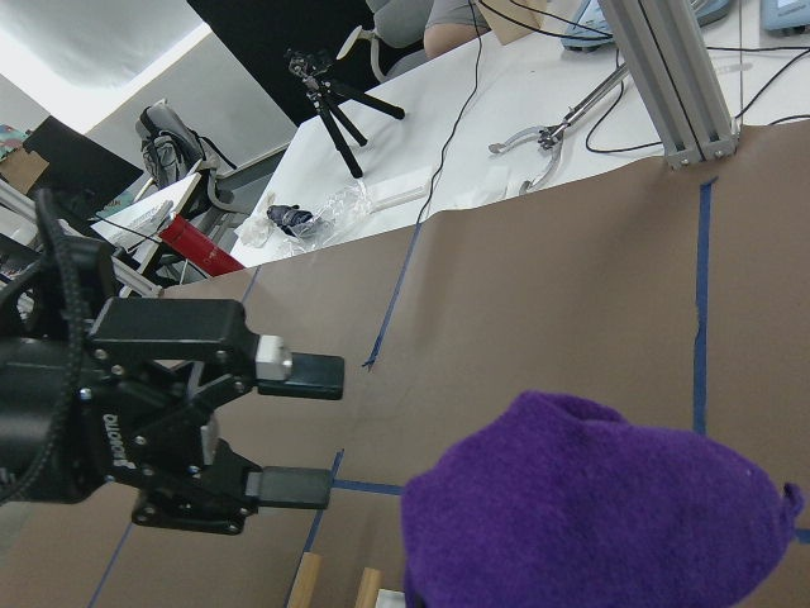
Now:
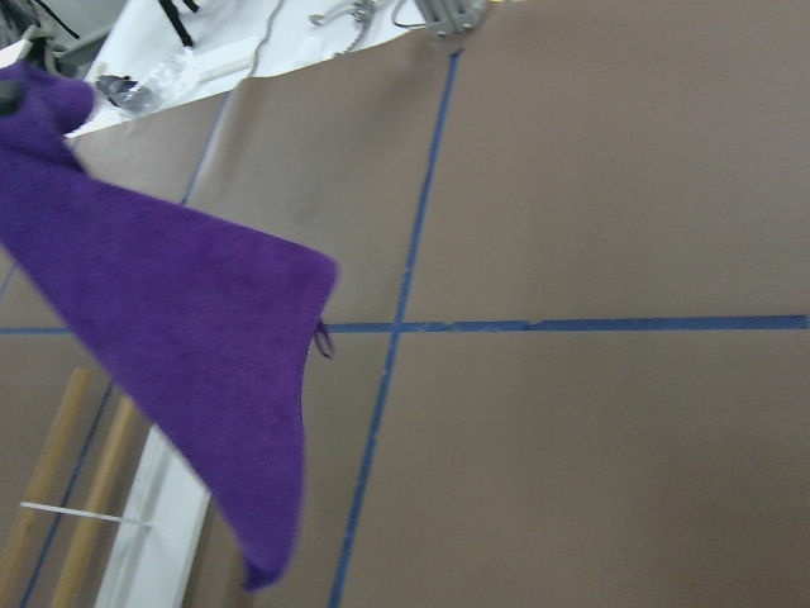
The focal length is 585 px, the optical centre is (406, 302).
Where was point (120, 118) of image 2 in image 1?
[296, 248]
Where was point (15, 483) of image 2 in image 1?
out of view
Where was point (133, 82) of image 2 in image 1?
[306, 212]
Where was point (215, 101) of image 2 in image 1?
[405, 234]
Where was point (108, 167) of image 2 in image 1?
[291, 298]
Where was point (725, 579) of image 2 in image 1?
out of view
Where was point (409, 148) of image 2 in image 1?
[664, 292]
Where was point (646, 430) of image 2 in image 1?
out of view
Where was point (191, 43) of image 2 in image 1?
[361, 174]
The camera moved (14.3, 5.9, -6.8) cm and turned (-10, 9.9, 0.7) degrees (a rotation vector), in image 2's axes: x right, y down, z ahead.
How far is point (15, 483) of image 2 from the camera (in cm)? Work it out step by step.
In image 1: out of view, so can't triangulate
Depth by eye ≈ 74.4 cm
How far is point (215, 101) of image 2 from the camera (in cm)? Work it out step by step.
In image 1: (405, 234)
Lens distortion: small
Without the rotation = (405, 234) rotated by (10, -9.9, -0.7) degrees = (299, 126)
Parallax in x = 299 - 215 = 84 px
Pixels from centre = 299 - 406 = -107 px
Depth = (focal length · move right - pixels from centre · move ahead) / parallax = (585 · 14.3 - (-107) · (-6.8)) / 84 = (8365.5 - 727.6) / 84 = 7637.9 / 84 = 90.9 cm
